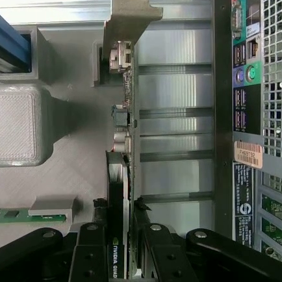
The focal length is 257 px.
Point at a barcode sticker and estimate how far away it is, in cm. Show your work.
Position in the image: (247, 155)
Opposite edges: (246, 165), (250, 143)
Span in the image = sqrt((250 - 246)^2 + (165 - 143)^2) = 22 px
Actual span ≈ 1.8 cm
Depth = focal length * actual span / span in the image = 257 * 1.8 / 22 = 21.0 cm
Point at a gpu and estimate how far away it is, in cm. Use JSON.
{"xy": [120, 178], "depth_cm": 13.9}
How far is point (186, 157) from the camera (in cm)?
23.9
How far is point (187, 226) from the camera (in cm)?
24.3
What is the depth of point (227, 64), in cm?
21.7
